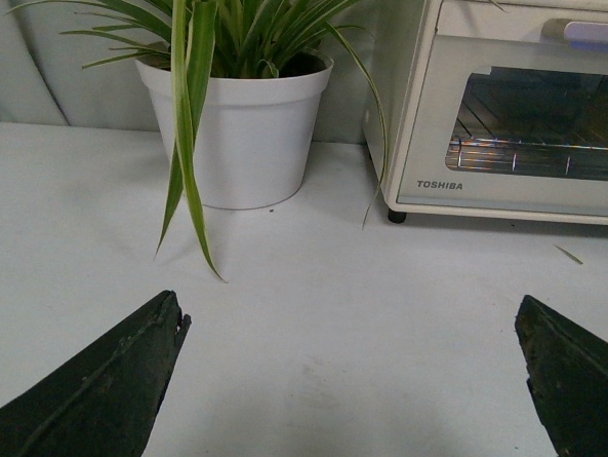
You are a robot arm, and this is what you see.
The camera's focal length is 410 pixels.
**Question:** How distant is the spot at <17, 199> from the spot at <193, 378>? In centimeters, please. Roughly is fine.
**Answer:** 29

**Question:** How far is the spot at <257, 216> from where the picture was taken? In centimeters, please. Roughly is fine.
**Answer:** 40

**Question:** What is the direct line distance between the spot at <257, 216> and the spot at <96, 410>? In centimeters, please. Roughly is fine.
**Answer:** 34

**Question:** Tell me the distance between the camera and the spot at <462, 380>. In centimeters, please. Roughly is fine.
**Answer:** 25

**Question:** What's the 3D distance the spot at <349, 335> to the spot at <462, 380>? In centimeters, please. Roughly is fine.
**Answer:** 8

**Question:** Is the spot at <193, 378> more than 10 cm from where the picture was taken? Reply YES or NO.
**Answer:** YES

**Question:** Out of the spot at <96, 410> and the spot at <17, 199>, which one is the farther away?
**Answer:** spot at <17, 199>

